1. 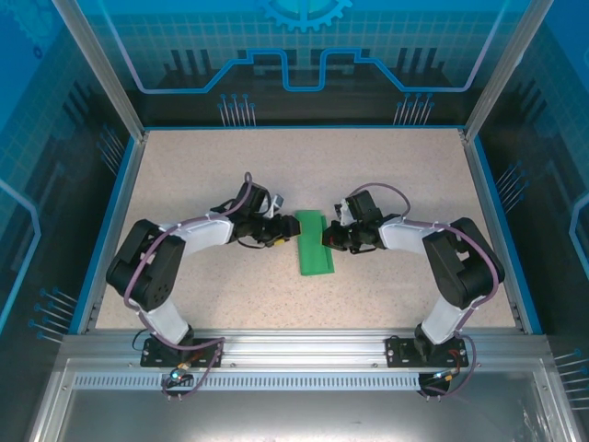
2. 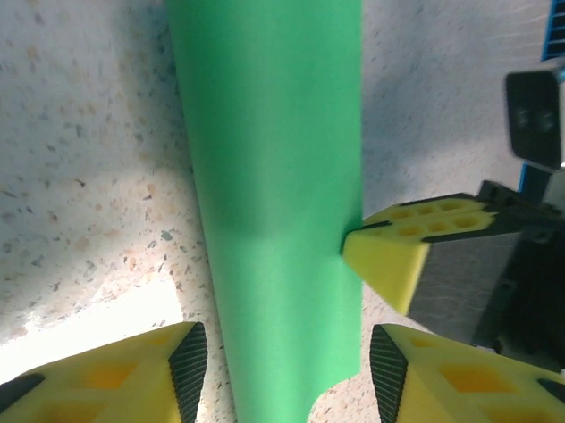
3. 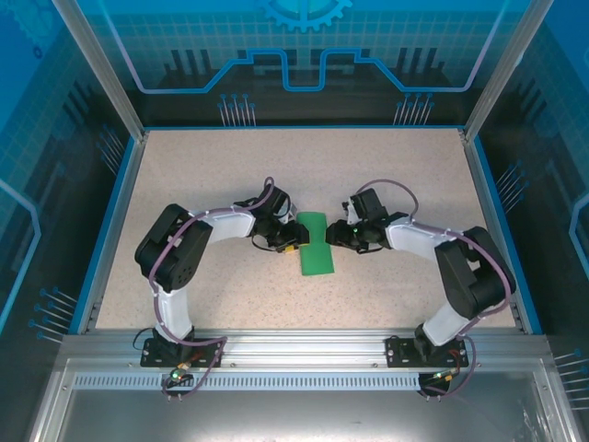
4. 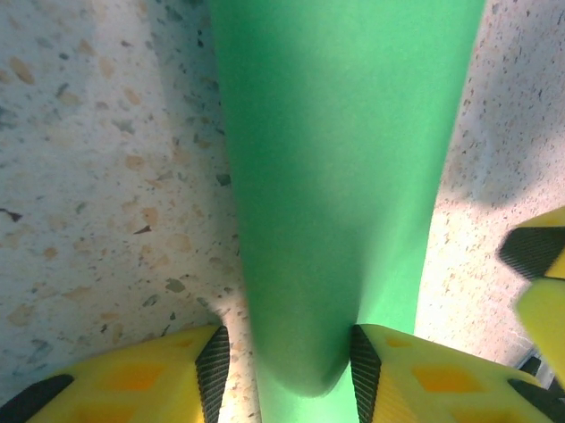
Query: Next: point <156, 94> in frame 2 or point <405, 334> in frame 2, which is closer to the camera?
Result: Point <405, 334> in frame 2 sits closer.
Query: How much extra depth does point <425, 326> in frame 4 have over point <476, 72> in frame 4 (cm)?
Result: Close to 5.2 cm.
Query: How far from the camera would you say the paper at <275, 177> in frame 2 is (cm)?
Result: That's 12.4 cm.
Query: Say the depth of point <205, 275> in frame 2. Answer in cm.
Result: 14.3 cm or so.
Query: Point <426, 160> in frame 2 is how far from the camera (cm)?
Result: Close to 27.6 cm.
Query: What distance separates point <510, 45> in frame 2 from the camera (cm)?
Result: It's 37.6 cm away.
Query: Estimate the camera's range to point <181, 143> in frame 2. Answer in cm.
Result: 12.5 cm or so.
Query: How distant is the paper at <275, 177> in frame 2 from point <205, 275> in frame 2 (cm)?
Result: Around 5.2 cm.
